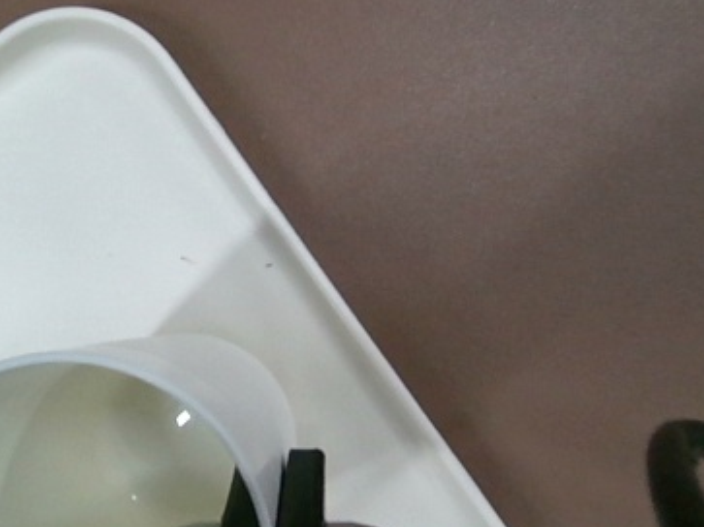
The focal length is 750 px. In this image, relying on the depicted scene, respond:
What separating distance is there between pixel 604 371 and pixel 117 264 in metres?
0.140

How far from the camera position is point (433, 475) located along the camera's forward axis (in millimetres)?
213

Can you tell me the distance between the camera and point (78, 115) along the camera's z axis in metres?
0.208

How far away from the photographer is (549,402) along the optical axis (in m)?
0.215

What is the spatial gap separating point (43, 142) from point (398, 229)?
0.341 ft

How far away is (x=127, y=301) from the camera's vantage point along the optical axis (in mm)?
212

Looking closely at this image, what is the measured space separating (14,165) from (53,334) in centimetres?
4.9

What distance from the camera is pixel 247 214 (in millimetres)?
210

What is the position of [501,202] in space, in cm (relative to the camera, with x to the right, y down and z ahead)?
(4.2, -1.7, 21.2)

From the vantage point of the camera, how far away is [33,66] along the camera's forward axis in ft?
0.679

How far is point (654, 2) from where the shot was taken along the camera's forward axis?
208mm

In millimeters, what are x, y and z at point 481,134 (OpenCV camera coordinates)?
(37, -37, 211)

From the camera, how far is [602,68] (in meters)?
0.209

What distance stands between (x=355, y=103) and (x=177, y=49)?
5.4 cm

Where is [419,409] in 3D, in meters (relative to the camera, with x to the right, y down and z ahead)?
(0.018, 0.040, 0.209)

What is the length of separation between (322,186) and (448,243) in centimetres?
3.9

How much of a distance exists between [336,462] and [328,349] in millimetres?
32

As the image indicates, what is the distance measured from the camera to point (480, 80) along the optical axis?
210 mm
